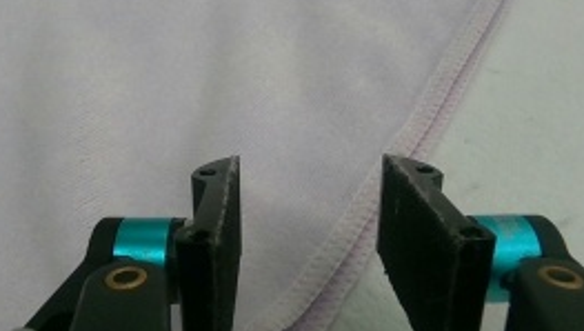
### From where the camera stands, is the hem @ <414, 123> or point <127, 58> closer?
the hem @ <414, 123>

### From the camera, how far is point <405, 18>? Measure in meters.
0.182 meters

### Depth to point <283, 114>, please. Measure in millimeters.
158 millimeters

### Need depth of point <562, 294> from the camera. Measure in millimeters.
65 millimeters

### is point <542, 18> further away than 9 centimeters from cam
yes

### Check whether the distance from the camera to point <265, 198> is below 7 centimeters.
no

